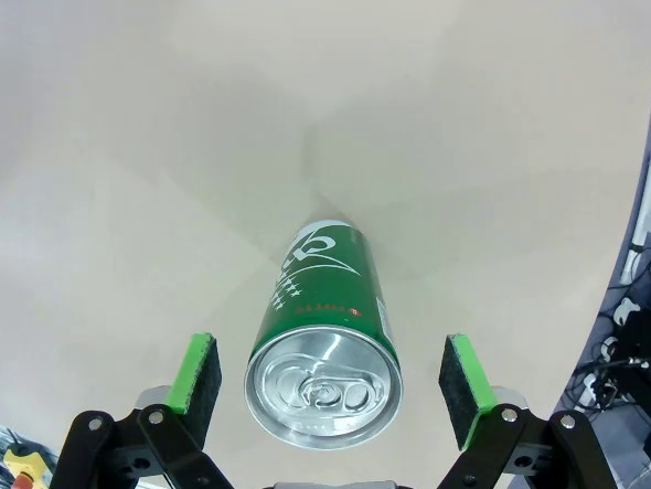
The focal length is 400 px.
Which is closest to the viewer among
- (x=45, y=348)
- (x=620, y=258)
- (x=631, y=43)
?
(x=631, y=43)

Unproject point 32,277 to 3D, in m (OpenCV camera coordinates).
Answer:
(-0.239, 0.027, 0.266)

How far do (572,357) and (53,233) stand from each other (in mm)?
418

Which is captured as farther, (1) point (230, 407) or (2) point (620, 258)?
(2) point (620, 258)

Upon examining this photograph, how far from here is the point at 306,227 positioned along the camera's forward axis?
247 millimetres

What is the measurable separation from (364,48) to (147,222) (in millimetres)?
177

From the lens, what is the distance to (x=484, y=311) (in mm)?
265

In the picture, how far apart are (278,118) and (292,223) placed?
0.213ft

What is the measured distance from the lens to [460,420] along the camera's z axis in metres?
0.107

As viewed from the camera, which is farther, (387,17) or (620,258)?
(620,258)

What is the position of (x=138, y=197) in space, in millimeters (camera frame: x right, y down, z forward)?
(-124, -31, 245)

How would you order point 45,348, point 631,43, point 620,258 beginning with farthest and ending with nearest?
point 620,258 → point 45,348 → point 631,43

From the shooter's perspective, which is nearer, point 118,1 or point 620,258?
point 118,1

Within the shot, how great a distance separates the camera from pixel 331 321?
12.1 centimetres

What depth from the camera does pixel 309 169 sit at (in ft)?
0.783

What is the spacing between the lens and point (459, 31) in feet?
0.690

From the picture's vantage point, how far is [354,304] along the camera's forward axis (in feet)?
0.448

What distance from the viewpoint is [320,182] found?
0.241 meters

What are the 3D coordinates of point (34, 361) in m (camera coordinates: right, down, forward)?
(-0.270, 0.108, 0.293)

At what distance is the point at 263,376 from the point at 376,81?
17.7cm

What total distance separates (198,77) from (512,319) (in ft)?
0.880

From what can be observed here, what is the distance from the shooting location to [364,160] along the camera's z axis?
0.236 metres

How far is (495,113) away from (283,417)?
0.209m
